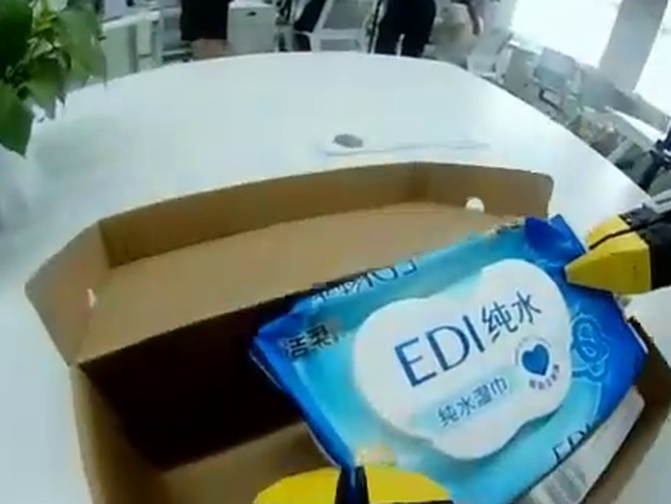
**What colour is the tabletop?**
The tabletop is white.

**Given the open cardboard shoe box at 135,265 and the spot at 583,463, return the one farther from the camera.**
Depth comparison of the open cardboard shoe box at 135,265 and the spot at 583,463: the farther is the open cardboard shoe box.

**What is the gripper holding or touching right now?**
A pack of wet wipes

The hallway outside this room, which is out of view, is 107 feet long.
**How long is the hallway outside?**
The hallway outside is 107 feet long.

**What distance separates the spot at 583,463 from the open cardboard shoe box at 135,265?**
The spot at 583,463 and the open cardboard shoe box at 135,265 sit about 0.307 metres from each other.

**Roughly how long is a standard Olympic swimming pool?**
50 metres

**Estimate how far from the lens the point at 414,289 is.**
The camera depth at the point at 414,289 is 0.146 metres.

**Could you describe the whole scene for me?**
An open cardboard box sits on a white table, with a blue pack of wipes at its opening and yellow gripper tips nearby. A leafy green plant is at the left edge. Behind the table is a bright office with chairs and a few people.

